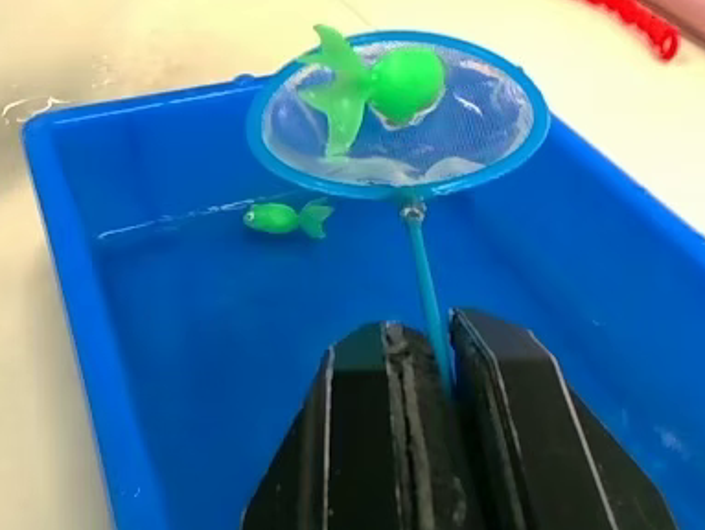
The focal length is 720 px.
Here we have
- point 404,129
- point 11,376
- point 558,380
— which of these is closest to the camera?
point 558,380

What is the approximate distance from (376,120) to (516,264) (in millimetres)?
146

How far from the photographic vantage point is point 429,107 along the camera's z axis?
0.609 ft

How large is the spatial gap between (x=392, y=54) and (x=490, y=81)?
0.026 m

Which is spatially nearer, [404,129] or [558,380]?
[558,380]

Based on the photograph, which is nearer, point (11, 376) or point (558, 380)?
point (558, 380)

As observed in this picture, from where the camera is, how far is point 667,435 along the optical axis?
0.246 m

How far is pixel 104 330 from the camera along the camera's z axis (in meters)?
0.204

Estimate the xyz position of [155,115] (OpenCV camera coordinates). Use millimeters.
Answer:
(-76, -58, 286)

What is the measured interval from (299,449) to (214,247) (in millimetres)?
253

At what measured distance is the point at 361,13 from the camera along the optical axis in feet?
1.843

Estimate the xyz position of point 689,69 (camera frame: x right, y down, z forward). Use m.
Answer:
(0.240, -0.140, 0.506)

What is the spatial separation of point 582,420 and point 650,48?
532mm

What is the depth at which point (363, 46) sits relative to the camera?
201mm

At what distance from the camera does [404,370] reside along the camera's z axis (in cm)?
7.4

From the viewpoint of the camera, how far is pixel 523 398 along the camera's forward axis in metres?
0.068

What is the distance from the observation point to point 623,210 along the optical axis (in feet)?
0.855

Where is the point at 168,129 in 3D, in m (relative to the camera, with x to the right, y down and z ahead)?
(-0.072, -0.053, 0.291)

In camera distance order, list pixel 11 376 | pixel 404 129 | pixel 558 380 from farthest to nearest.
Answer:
pixel 11 376 > pixel 404 129 > pixel 558 380

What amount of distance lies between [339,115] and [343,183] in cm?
2.3

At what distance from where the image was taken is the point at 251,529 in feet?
0.203
